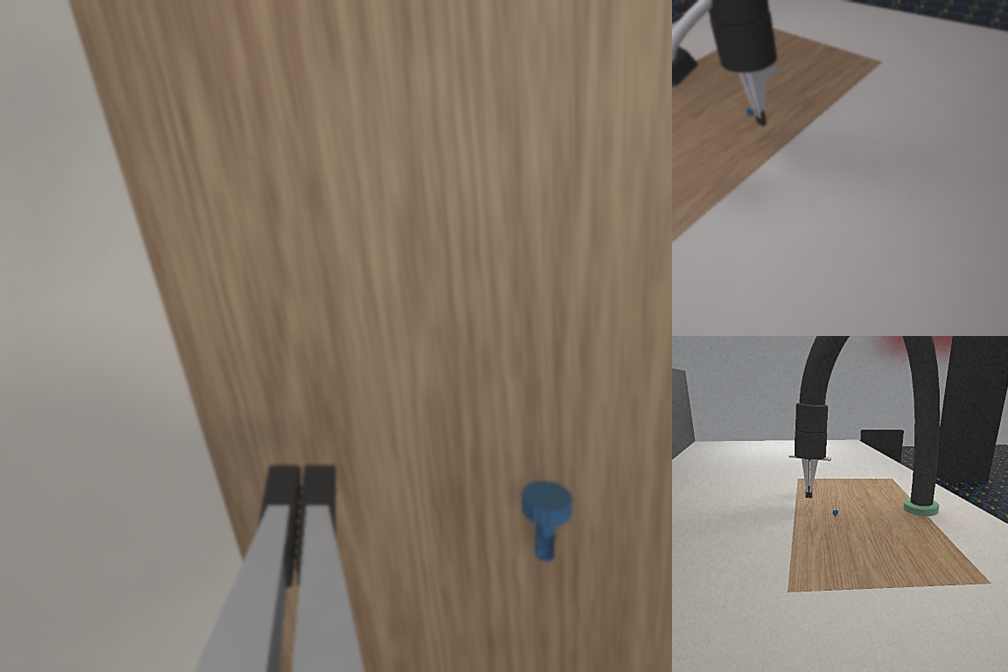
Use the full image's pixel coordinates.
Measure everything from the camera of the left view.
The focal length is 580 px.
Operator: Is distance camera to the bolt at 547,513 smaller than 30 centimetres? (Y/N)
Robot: Y.
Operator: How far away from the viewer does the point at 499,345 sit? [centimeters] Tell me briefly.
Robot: About 16.2 centimetres from the camera.
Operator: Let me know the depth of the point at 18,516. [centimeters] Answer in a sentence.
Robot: I'd estimate 19.6 centimetres.
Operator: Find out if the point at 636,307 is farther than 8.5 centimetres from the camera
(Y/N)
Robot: Y.
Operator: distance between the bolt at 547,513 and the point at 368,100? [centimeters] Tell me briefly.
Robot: Straight line: 12.4 centimetres.
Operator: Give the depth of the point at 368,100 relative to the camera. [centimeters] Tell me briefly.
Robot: Looks like 13.9 centimetres.
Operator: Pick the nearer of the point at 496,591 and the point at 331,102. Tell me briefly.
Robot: Going with the point at 331,102.
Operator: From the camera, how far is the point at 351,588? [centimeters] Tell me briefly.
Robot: Roughly 20.1 centimetres from the viewpoint.
